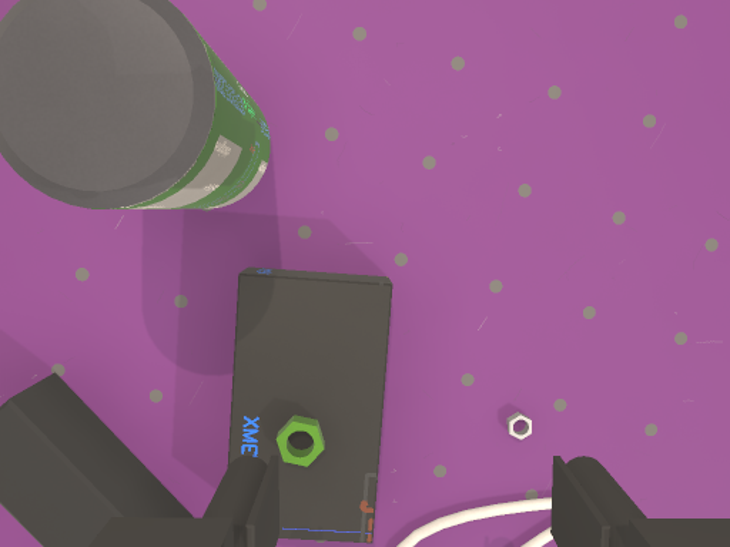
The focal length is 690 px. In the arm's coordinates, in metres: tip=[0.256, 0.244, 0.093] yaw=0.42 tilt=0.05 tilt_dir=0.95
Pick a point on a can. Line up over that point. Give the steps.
Can: at (124, 107)
Spot straight below the gripper: (383, 370)
Gap right in the picture ≈ -0.064 m
Gap up in the picture ≈ 0.085 m
Picture right, in the arm's axes = (cos(yaw), sin(yaw)) = (cos(0.42), sin(0.42)) = (0.913, 0.408)
Picture up, in the arm's axes = (-sin(yaw), cos(yaw)) = (-0.408, 0.913)
Move = gap right · picture right + gap up · picture up = -0.064 · (0.913, 0.408) + 0.085 · (-0.408, 0.913) = (-0.093, 0.051) m
Goal = tip + move = (0.256, 0.244) + (-0.093, 0.051) = (0.163, 0.295) m
Distance to move = √((-0.093)² + 0.051²) = 0.106 m
Lined up before moving (within 0.02 m)? 0.106 ≥ 0.02, so no
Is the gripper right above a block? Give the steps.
Block: at (70, 469)
Spot straight below the gripper: (383, 370)
Gap right in the picture ≈ -0.116 m
Gap up in the picture ≈ -0.032 m
Picture right, in the arm's axes = (cos(yaw), sin(yaw)) = (cos(0.42), sin(0.42)) = (0.913, 0.408)
Picture up, in the arm's axes = (-sin(yaw), cos(yaw)) = (-0.408, 0.913)
Move = gap right · picture right + gap up · picture up = -0.116 · (0.913, 0.408) + (-0.032) · (-0.408, 0.913) = (-0.093, -0.077) m
Goal = tip + move = (0.256, 0.244) + (-0.093, -0.077) = (0.163, 0.167) m
Distance to move = √((-0.093)² + (-0.077)²) = 0.121 m
Lined up (within 0.02 m)? 0.121 ≥ 0.02, so no
